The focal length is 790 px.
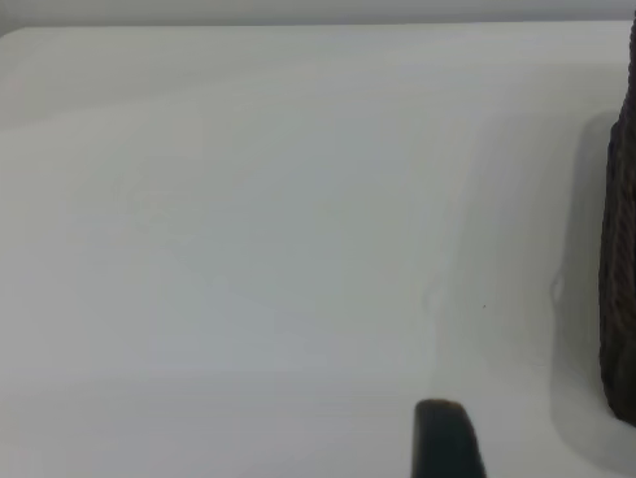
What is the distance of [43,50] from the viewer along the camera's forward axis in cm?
69.2

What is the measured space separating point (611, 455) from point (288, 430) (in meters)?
0.175

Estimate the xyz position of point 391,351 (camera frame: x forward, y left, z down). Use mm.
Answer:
(472, -44, 67)

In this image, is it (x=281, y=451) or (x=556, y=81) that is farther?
(x=556, y=81)

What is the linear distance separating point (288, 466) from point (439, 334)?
0.124m

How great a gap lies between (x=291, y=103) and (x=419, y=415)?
296 mm

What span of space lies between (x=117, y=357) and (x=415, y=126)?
0.942 ft

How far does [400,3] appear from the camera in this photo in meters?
0.704

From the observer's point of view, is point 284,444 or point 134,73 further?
point 134,73

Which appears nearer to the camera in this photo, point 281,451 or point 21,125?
point 281,451

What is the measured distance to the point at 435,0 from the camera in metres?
0.701

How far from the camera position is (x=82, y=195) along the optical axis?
1.866 ft

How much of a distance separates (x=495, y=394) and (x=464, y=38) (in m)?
0.355

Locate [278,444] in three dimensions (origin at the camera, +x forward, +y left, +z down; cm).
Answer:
(43.2, 2.2, 11.3)

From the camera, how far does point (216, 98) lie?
0.642 metres

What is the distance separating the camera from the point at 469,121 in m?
0.617

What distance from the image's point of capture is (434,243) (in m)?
0.530

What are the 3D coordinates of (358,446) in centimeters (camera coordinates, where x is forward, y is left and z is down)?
(43.0, -2.2, 11.3)

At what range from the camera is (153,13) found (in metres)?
0.716

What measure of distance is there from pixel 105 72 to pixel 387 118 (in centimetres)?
23.8

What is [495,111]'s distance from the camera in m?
0.625
